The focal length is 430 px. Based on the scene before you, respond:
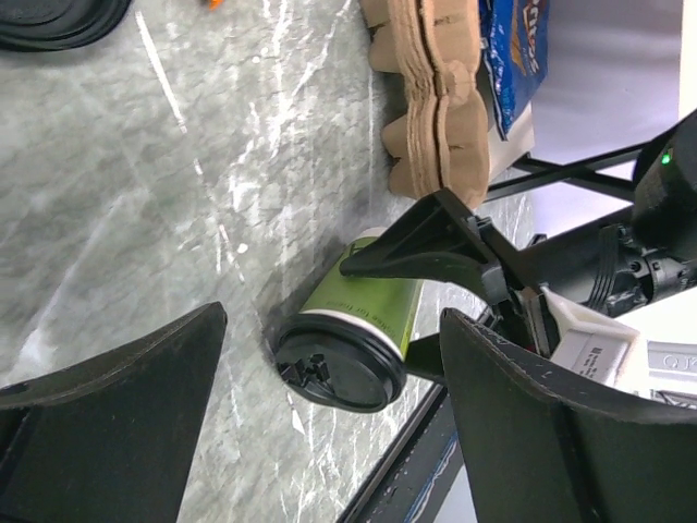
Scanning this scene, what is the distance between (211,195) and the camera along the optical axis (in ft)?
0.833

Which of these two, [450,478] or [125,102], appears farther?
[450,478]

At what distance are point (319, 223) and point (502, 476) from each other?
10.10 inches

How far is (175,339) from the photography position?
109 mm

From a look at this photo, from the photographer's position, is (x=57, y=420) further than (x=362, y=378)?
No

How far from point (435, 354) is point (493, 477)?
216 mm

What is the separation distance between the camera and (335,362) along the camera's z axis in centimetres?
26.1

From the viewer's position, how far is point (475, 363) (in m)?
0.108

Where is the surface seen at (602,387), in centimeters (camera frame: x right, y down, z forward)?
(4.9, 2.4, 8.1)

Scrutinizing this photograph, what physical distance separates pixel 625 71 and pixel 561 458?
75.2 cm

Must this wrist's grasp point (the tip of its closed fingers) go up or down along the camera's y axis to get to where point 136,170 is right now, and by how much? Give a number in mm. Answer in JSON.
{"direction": "up", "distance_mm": 66}

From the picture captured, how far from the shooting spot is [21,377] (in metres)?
0.185

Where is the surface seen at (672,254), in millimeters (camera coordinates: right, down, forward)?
(163, -5, 211)

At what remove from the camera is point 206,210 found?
0.826ft

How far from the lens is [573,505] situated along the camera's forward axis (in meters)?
0.066

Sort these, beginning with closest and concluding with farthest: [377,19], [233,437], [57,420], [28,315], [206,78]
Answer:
[57,420]
[28,315]
[206,78]
[233,437]
[377,19]

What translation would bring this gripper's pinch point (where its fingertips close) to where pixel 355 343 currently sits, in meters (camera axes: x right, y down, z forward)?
(0.011, 0.029, 0.103)

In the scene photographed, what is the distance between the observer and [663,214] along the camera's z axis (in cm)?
19.1

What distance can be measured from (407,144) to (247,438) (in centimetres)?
25.0

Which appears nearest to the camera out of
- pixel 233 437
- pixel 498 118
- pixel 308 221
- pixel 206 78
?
pixel 206 78

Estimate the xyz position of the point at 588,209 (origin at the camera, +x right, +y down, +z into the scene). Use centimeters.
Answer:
(43.0, -9.7, 75.2)

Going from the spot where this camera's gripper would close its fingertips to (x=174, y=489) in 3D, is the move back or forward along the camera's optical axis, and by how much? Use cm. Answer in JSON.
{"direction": "back", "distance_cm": 4.0}

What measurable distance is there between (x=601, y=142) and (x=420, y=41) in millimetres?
527

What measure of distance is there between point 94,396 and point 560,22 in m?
0.779

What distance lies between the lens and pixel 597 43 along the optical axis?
2.066 ft

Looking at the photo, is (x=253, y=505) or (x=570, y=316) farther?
(x=253, y=505)

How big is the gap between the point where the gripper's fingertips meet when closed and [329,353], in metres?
0.113
